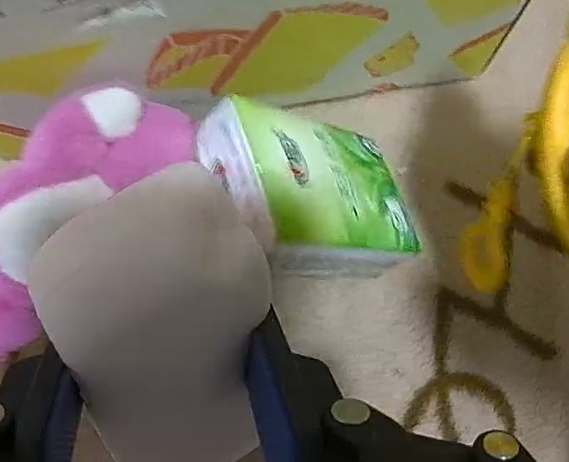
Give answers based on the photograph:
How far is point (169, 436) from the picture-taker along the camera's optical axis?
0.108 m

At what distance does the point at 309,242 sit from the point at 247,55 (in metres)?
0.074

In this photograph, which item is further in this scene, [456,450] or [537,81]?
[537,81]

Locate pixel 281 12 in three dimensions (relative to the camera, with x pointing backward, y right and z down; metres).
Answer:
(-0.156, 0.001, -0.070)

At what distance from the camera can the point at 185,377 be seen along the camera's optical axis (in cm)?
10.1

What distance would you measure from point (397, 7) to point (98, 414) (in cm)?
15.9

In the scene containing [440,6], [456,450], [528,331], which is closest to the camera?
[456,450]

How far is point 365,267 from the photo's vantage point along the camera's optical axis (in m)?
0.181

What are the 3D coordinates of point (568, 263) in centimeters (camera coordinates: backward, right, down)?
(-21.1, 13.4, 1.7)

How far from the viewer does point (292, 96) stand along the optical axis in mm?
209

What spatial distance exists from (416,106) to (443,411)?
134mm

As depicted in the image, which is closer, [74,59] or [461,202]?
[74,59]

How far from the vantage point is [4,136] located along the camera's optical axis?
0.177 metres

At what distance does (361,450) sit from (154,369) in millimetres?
45

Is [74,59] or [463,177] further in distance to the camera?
[463,177]

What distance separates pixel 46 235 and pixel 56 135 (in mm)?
31

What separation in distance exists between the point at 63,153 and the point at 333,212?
84 mm

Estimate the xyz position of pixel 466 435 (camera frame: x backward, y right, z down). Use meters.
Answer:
(-0.180, 0.075, 0.079)

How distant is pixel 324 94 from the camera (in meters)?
0.216

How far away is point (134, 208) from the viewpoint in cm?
10.0

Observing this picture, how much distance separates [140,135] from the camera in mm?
156

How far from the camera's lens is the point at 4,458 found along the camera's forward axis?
0.066 meters

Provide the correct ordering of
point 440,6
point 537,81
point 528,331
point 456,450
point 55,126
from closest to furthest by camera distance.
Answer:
1. point 456,450
2. point 55,126
3. point 440,6
4. point 528,331
5. point 537,81
